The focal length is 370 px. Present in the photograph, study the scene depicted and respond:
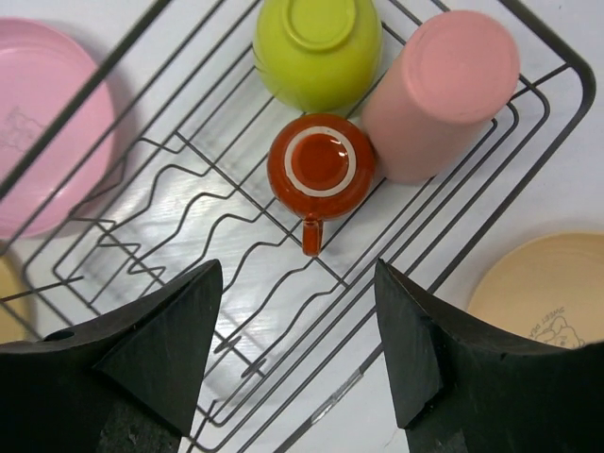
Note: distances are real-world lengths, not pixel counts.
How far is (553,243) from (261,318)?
0.271 meters

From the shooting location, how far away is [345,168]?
0.261 metres

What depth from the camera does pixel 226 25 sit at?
0.349 m

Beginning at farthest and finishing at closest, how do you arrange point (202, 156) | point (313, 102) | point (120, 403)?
point (202, 156)
point (313, 102)
point (120, 403)

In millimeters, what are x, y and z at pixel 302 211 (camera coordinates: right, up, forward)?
(-5, 9, 270)

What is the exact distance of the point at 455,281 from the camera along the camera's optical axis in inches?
13.40

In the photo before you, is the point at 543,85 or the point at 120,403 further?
the point at 543,85

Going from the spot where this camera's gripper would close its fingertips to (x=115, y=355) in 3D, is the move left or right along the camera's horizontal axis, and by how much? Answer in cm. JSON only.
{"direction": "left", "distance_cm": 3.1}

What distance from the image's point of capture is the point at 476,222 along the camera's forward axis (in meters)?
0.339

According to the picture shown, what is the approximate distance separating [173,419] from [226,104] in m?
0.301

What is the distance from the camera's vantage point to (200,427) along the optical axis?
0.347m

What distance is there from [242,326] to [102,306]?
13.7cm

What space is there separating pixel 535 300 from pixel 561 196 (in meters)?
0.098

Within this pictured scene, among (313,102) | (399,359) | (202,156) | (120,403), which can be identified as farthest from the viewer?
(202,156)

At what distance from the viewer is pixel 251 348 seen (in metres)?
0.346

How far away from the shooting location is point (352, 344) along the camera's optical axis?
0.344 m

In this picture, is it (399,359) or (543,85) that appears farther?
(543,85)

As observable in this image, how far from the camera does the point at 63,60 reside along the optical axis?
1.141ft

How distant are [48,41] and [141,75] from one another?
0.088 m

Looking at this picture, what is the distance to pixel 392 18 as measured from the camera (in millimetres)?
340

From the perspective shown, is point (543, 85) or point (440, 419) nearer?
point (440, 419)

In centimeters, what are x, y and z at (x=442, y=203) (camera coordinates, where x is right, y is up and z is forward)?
(12.1, 1.9, 33.9)

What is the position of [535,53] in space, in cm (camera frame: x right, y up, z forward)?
(20.8, 15.8, 33.8)

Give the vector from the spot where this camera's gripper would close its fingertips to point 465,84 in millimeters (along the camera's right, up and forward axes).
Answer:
(84, 89, 37)

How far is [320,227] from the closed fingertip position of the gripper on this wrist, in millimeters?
133

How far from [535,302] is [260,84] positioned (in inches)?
12.71

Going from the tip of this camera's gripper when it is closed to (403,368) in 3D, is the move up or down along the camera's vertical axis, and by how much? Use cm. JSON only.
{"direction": "down", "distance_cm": 2.2}
